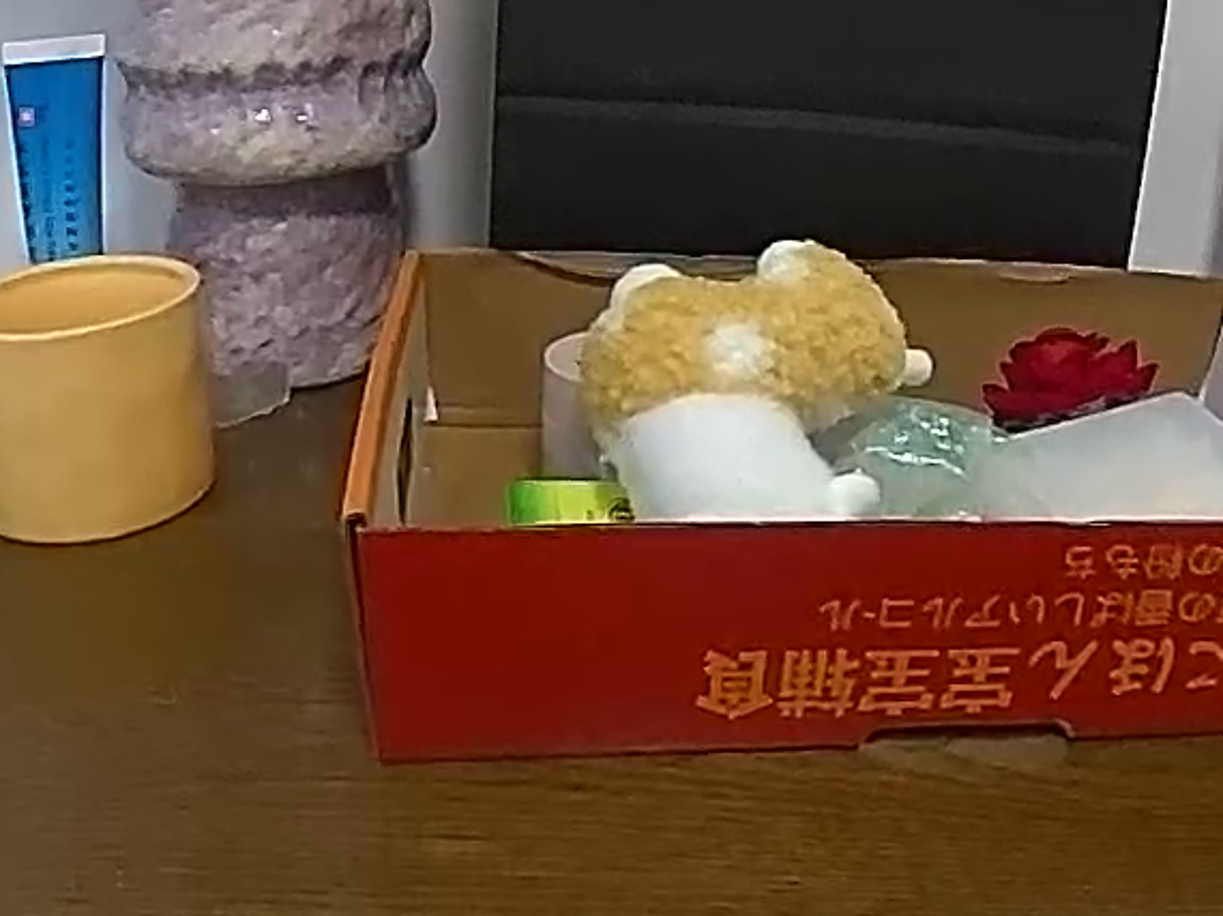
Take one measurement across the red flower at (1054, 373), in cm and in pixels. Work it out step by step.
True span ≈ 5.8 cm
Opposite edges: (980, 394), (1140, 350)
Span in the image = √((1140 − 980)² + (394 − 350)²) = 166 px
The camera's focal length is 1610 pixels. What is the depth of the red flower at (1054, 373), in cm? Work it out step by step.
Depth = focal length × true span ÷ span in the image = 1610 × 5.8 ÷ 166 = 56.3 cm
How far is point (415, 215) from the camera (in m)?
0.708
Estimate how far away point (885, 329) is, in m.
0.498
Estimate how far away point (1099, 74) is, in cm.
59.1
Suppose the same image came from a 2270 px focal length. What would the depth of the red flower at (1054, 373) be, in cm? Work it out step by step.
Depth = focal length × true span ÷ span in the image = 2270 × 5.8 ÷ 166 = 79.3 cm
